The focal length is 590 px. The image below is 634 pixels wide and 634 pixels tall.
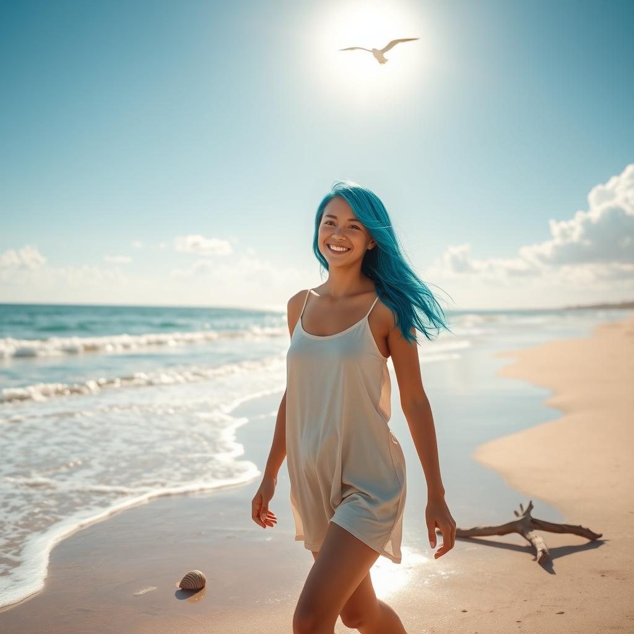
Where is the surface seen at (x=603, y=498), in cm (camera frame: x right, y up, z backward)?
(247, -156, -506)

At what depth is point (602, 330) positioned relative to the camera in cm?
3344

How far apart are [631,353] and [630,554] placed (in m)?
15.8

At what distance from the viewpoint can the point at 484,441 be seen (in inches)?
283

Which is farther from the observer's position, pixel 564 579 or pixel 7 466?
pixel 7 466

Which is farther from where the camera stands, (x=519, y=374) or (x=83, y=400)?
(x=519, y=374)

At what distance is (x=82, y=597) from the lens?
3637 mm

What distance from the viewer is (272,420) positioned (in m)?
8.91

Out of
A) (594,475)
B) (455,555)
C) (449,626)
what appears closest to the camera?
(449,626)

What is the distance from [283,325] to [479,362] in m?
33.5

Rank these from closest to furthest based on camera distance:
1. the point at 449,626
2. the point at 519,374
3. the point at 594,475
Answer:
the point at 449,626, the point at 594,475, the point at 519,374

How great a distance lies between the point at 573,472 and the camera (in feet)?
19.2

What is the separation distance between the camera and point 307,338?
2.59 metres

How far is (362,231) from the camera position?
9.09 feet

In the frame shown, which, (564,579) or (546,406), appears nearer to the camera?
(564,579)

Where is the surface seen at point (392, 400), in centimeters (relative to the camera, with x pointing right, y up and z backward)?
(131, -144, -1013)

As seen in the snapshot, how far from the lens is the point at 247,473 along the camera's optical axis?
245 inches

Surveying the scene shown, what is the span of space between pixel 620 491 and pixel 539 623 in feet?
8.15

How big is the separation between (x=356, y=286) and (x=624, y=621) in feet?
7.56

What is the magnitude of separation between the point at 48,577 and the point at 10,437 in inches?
176

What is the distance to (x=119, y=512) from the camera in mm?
5121

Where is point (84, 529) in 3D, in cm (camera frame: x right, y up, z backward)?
(-189, -172, -478)

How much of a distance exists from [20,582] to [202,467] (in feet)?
8.99
